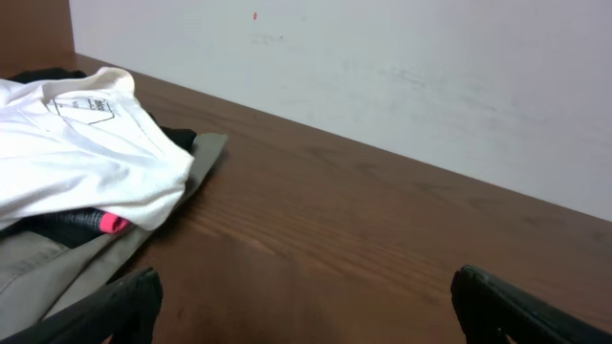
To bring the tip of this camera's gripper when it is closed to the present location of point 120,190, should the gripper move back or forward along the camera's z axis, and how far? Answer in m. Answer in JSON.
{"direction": "forward", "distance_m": 0.135}

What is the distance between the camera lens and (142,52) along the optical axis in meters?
0.606

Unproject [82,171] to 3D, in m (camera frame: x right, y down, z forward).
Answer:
(-0.164, -0.001, 0.224)

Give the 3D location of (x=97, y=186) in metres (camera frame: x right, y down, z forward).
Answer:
(-0.152, 0.010, 0.222)

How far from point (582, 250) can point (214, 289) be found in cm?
57.3

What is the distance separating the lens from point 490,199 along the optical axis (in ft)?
1.853

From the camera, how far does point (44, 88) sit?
0.922 feet

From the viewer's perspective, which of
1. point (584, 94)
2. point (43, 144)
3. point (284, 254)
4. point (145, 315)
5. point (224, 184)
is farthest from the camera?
point (584, 94)

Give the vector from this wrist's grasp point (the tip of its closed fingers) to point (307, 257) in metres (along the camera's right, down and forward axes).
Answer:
(0.000, 0.057, 0.237)

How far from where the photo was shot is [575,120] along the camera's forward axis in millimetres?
543

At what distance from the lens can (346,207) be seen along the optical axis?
427 mm

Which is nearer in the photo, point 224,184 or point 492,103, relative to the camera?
point 224,184

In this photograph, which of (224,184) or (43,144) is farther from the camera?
(224,184)

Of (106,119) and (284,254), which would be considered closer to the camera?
(106,119)

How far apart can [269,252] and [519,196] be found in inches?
21.48

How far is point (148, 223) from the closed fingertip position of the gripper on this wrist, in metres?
0.198

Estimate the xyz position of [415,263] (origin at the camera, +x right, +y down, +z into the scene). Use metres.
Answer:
(0.128, 0.108, 0.370)

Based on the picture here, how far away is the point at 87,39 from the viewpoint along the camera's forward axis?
24.04 inches

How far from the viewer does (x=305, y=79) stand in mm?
583

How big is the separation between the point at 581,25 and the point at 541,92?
106 mm

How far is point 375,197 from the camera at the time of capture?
467 mm

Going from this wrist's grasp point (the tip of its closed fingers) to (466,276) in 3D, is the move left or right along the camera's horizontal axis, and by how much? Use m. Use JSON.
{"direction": "right", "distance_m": 0.047}

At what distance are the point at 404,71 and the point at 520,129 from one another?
242mm

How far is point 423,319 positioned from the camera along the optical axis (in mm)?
303

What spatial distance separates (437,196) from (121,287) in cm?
51.8

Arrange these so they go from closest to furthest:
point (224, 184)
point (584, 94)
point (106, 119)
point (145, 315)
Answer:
1. point (145, 315)
2. point (106, 119)
3. point (224, 184)
4. point (584, 94)

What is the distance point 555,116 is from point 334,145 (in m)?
0.394
